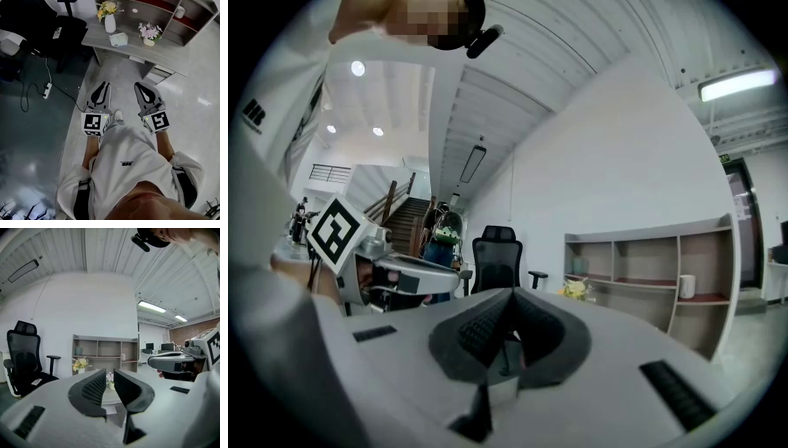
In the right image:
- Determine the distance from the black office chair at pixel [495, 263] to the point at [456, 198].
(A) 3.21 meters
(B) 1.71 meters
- (A) 3.21 meters
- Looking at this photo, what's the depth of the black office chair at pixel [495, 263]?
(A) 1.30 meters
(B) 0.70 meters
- (A) 1.30 meters
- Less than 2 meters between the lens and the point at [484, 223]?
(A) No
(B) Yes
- (A) No
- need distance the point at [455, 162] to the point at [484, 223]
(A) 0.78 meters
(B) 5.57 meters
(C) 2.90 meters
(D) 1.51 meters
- (D) 1.51 meters
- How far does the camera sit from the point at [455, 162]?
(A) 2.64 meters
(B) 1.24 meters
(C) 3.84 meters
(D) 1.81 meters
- (A) 2.64 meters
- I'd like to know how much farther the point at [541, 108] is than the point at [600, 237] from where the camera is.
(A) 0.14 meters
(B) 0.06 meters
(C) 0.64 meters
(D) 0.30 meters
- (C) 0.64 meters
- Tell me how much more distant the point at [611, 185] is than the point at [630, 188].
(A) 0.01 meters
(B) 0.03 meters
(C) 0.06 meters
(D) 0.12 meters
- (D) 0.12 meters
